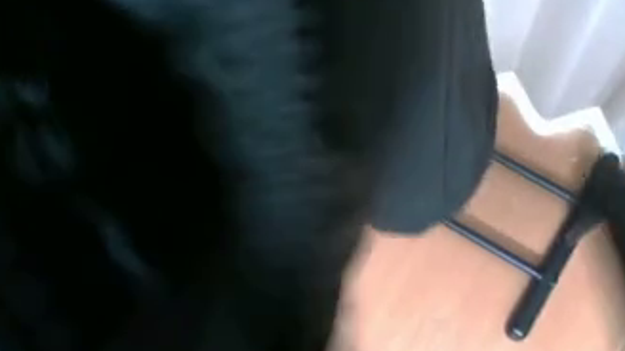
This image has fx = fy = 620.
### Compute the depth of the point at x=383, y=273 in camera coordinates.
That's 1145 millimetres.

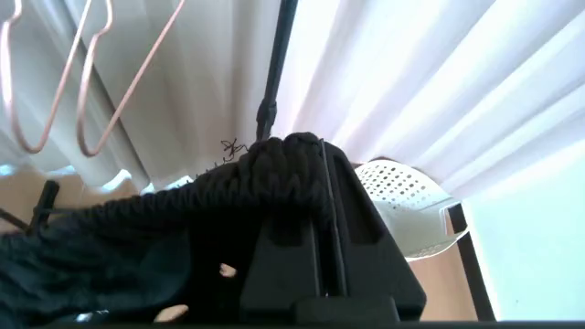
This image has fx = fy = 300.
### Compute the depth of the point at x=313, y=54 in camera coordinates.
That's 723 millimetres.

